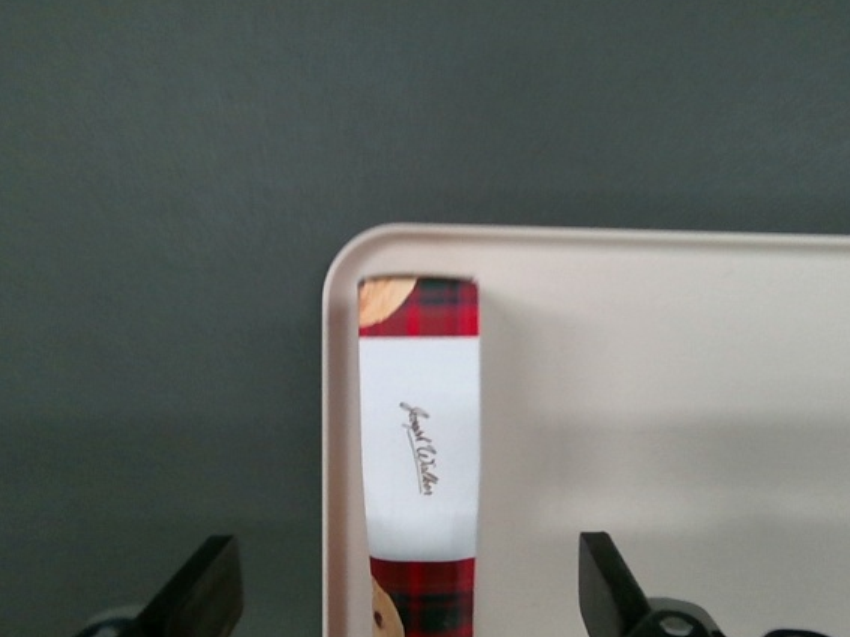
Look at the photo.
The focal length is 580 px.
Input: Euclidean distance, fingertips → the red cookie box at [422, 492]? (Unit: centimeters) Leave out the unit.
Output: 2
